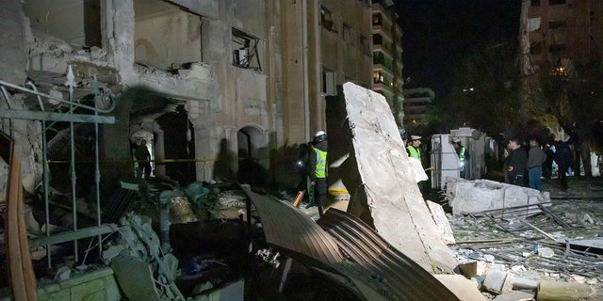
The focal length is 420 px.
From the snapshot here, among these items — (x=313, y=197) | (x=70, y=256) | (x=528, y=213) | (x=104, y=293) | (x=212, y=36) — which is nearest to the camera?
(x=104, y=293)

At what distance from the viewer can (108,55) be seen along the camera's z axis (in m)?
11.2

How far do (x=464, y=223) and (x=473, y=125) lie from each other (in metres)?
29.0

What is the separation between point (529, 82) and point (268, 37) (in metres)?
16.9

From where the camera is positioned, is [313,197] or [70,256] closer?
[70,256]

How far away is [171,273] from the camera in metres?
3.89

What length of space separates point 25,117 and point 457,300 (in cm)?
383

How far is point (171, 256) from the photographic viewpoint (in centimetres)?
393

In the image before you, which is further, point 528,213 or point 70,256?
point 528,213

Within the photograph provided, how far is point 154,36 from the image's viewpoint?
14.7m

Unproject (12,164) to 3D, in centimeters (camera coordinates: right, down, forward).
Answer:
(-187, 9, 272)

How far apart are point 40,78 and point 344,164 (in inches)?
302

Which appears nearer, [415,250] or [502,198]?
[415,250]

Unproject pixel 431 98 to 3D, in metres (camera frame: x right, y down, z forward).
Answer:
(20.44, -8.25, 66.38)

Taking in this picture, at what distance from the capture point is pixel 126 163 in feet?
37.8

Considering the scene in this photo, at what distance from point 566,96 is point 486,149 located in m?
5.50

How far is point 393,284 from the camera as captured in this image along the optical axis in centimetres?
381

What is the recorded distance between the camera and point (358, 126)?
661cm

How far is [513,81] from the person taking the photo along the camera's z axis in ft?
91.9

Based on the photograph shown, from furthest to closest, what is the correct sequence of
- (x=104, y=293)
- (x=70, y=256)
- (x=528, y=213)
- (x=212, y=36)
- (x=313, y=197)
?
(x=212, y=36), (x=313, y=197), (x=528, y=213), (x=70, y=256), (x=104, y=293)

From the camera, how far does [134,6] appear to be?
535 inches

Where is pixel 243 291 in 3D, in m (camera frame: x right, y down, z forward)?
(-0.57, 1.38, 4.13)

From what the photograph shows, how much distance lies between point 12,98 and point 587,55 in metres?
22.6
